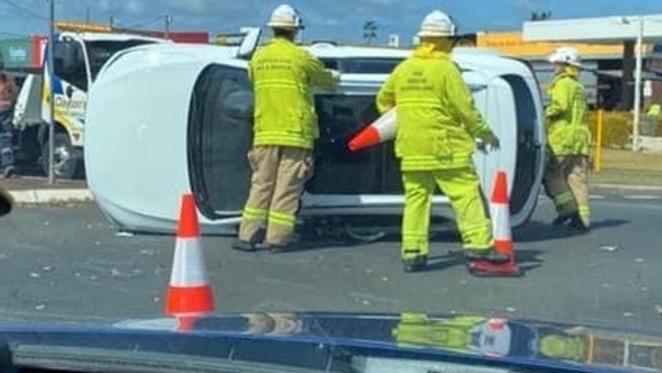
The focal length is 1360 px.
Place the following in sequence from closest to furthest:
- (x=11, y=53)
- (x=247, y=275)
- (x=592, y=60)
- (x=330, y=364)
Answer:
(x=330, y=364) → (x=247, y=275) → (x=11, y=53) → (x=592, y=60)

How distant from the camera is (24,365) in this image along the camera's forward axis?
99.8 inches

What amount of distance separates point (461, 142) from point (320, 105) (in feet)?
6.02

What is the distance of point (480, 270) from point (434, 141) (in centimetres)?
104

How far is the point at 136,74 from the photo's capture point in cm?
1077

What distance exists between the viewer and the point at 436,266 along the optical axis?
1038cm

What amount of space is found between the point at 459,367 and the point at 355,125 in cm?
899

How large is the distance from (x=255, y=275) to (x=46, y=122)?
1080 cm

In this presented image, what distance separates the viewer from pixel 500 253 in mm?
9993

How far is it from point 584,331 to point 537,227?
10.2m

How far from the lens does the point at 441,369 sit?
2.33 m

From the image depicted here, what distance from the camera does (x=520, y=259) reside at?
1083 centimetres

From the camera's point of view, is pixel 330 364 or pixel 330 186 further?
pixel 330 186

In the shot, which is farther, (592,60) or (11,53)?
(592,60)

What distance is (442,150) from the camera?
9637mm

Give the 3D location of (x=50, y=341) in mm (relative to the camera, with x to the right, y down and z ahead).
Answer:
(-559, 309, 2711)

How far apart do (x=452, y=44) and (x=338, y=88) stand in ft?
4.77

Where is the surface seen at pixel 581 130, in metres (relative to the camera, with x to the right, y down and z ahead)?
(2.35, -0.53, 12.80)

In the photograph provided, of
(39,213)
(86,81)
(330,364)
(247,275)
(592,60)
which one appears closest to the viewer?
(330,364)

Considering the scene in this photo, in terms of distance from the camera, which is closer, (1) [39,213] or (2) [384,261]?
(2) [384,261]

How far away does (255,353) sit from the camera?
250cm

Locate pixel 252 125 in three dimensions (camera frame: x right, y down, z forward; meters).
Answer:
(-0.64, -0.49, 11.05)

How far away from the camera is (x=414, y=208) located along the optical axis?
973 cm
